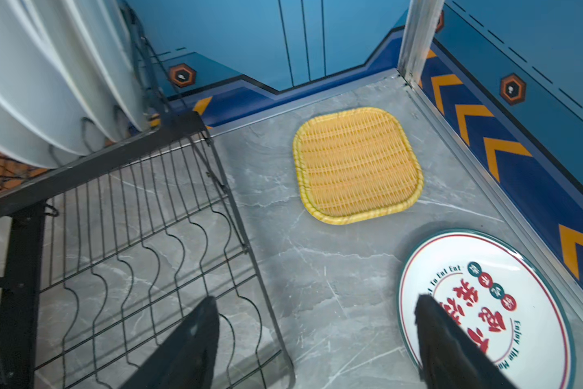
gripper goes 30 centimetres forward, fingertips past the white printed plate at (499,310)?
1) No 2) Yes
2) Yes
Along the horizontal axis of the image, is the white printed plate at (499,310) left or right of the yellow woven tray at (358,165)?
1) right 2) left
1) right
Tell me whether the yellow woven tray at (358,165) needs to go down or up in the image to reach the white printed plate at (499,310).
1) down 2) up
1) down
